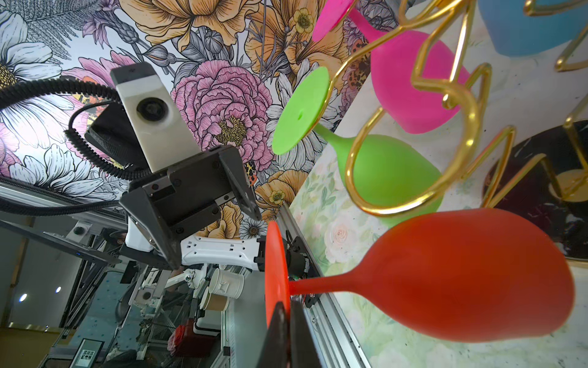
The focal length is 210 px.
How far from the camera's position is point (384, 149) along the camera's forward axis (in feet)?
0.631

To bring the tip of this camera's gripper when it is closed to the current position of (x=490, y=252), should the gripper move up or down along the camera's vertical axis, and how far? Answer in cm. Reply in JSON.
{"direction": "up", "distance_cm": 2.0}

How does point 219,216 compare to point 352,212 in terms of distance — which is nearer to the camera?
point 219,216

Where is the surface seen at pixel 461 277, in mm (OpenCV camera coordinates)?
(94, 41, 111)

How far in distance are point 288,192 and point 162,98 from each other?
0.674 meters

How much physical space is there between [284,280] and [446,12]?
138mm

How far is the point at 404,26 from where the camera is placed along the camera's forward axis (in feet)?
0.392

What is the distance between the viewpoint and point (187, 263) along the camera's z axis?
48.5 cm

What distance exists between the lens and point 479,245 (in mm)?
118

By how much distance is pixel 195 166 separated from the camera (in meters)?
0.203

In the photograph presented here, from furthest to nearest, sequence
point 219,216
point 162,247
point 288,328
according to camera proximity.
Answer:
point 219,216 → point 162,247 → point 288,328

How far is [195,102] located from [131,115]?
53.2 cm

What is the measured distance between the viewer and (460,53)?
0.120 meters

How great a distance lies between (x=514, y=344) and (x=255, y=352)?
1.941ft

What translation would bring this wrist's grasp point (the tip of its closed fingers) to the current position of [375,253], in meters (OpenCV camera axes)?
(0.057, -0.016, 0.036)

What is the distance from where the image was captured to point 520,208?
24.9 cm

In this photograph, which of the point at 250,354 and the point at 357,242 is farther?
the point at 250,354

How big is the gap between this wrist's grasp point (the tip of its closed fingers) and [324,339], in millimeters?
421

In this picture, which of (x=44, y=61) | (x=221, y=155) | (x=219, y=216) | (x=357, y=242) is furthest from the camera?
(x=44, y=61)

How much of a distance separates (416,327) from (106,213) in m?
0.857

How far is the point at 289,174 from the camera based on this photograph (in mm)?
798

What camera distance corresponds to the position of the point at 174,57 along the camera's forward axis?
565mm

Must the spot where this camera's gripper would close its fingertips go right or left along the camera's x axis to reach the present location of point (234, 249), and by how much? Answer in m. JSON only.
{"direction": "left", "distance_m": 0.126}

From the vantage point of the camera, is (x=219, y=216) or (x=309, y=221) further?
(x=309, y=221)

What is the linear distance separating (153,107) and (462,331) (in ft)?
0.811

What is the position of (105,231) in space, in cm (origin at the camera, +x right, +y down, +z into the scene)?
(-60.6, 11.1, 68.3)

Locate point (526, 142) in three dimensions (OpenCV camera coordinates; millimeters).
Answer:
(309, -65, 267)
